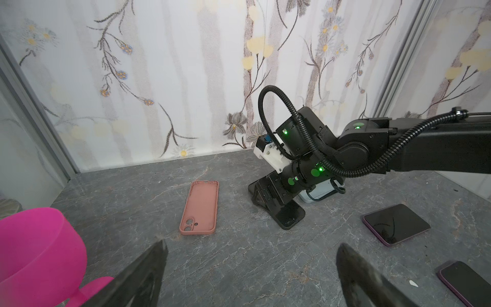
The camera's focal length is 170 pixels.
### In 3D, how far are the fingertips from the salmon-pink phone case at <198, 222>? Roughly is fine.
324 mm

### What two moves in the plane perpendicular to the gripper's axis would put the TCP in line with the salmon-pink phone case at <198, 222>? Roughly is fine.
left by 114 mm, down by 214 mm

